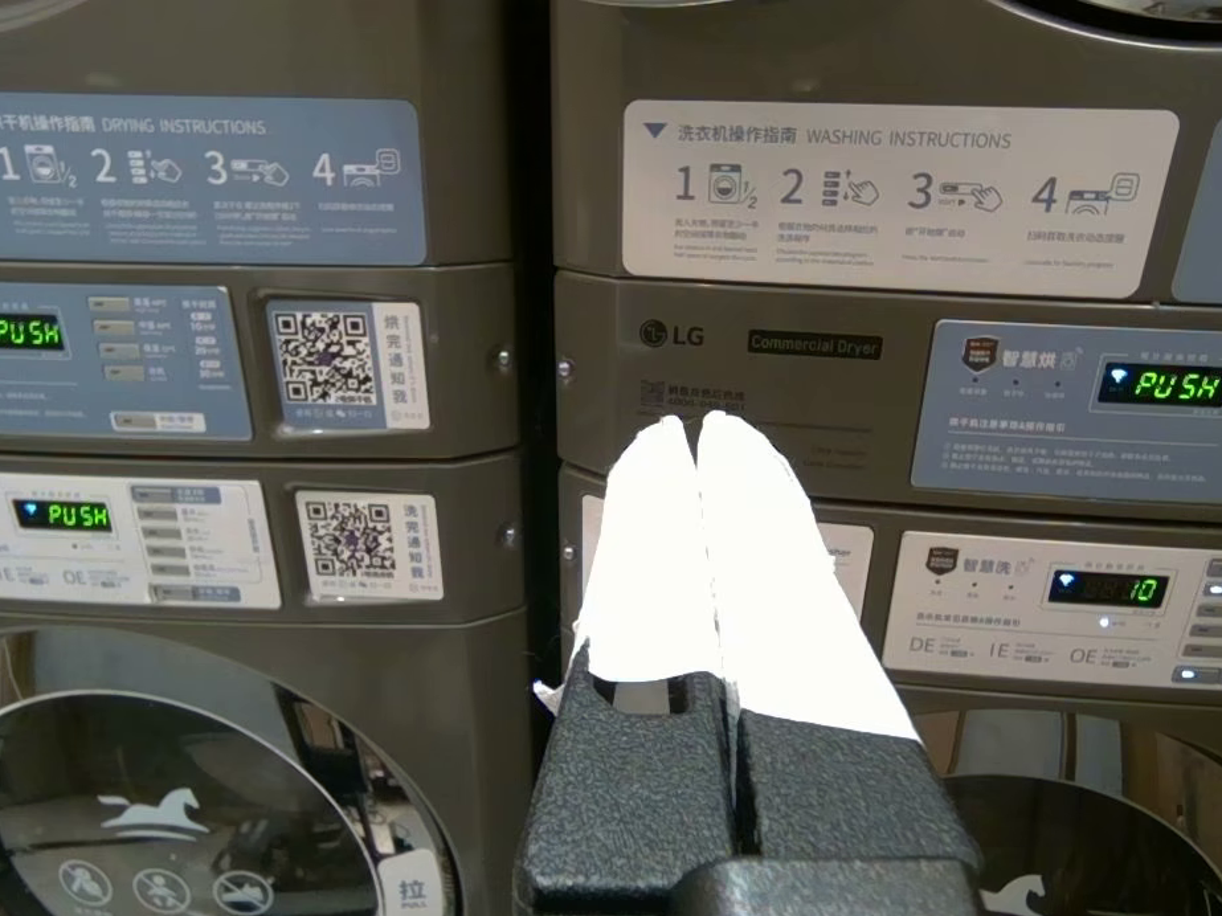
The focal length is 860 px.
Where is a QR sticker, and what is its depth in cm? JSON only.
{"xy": [370, 531], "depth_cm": 61.6}
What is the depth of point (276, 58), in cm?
49.0
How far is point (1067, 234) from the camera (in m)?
0.459
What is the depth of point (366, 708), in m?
0.679
